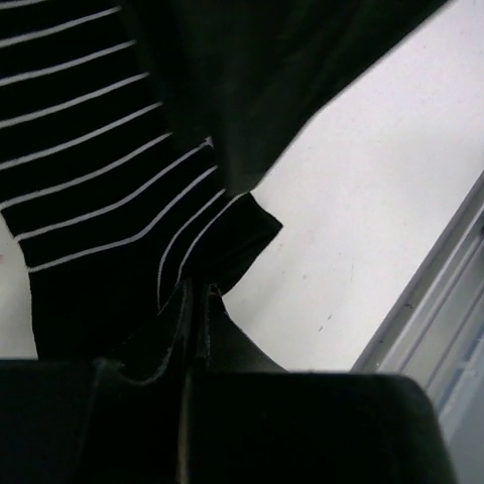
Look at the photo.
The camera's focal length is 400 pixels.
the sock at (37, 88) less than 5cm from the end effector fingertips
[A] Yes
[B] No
B
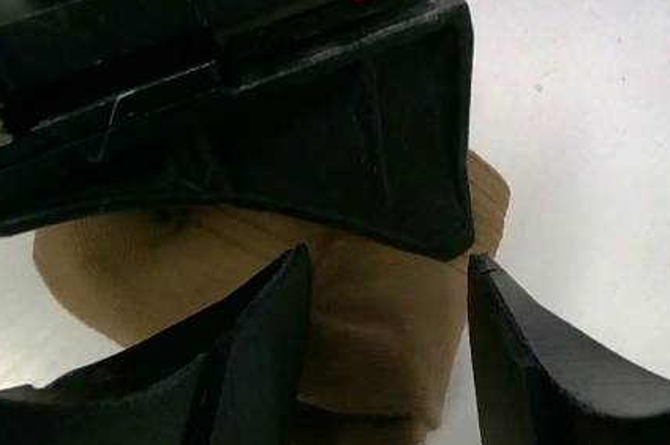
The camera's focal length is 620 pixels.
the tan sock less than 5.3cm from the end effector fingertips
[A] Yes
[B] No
B
